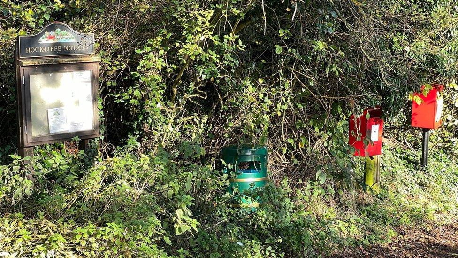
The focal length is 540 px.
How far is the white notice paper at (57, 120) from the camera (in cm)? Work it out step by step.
Edge pixels: (56, 107), (59, 133)
Real size ≈ 26.5 cm
Size in pixels = √((59 - 56)² + (133 - 107)²) = 26 px
Depth = focal length × real size / size in pixels = 540 × 26.5 / 26 = 550.4 cm
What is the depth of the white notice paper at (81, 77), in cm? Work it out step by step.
Edge pixels: (72, 76), (90, 75)
Real size ≈ 19.1 cm
Size in pixels = √((90 - 72)² + (76 - 75)²) = 18 px
Depth = focal length × real size / size in pixels = 540 × 19.1 / 18 = 573.0 cm
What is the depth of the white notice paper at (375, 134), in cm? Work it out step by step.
Edge pixels: (375, 124), (374, 141)
Real size ≈ 25.3 cm
Size in pixels = √((375 - 374)² + (141 - 124)²) = 17 px
Depth = focal length × real size / size in pixels = 540 × 25.3 / 17 = 803.6 cm
